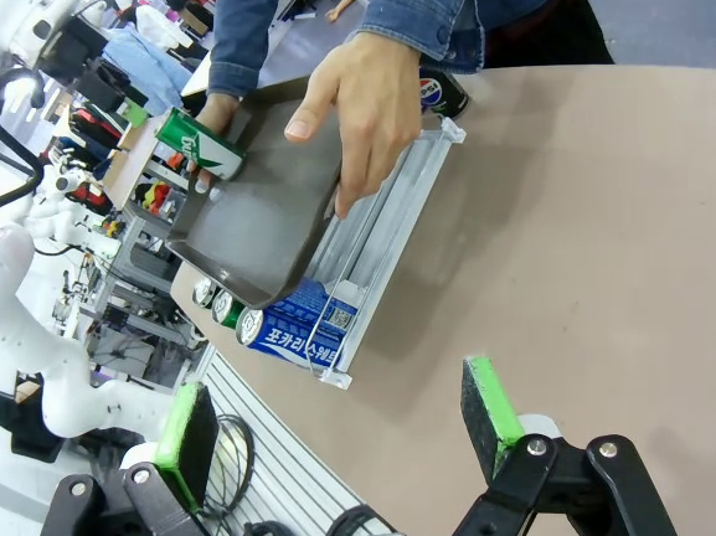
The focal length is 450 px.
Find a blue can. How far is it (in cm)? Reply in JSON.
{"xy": [304, 305], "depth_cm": 51.6}
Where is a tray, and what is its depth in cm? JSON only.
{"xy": [252, 237], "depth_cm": 53.9}
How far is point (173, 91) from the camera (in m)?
2.18
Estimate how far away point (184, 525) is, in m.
0.08
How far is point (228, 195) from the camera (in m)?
0.63
